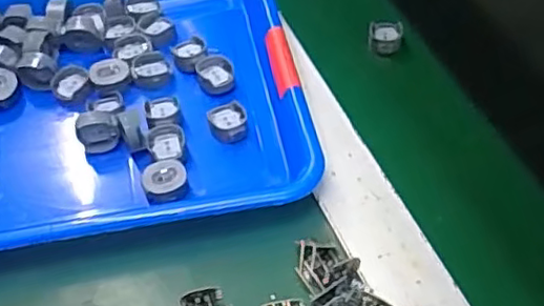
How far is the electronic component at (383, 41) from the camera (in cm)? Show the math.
Edges: (368, 38), (403, 38)
True size ≈ 2.7 cm
Size in the image = 403 - 368 = 35 px
Focal length ≈ 660 px
Depth = focal length * true size / size in the image = 660 * 2.7 / 35 = 50.9 cm
